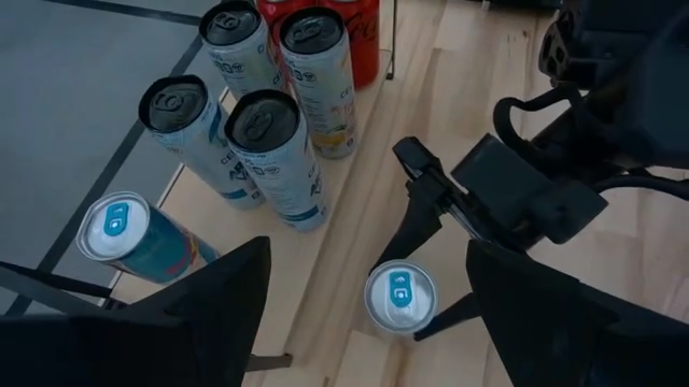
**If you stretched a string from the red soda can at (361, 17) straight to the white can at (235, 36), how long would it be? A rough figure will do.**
about 14cm

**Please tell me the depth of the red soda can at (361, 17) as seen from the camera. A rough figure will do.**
about 36cm

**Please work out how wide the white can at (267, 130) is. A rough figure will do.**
about 5cm

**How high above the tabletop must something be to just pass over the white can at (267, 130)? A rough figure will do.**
about 20cm

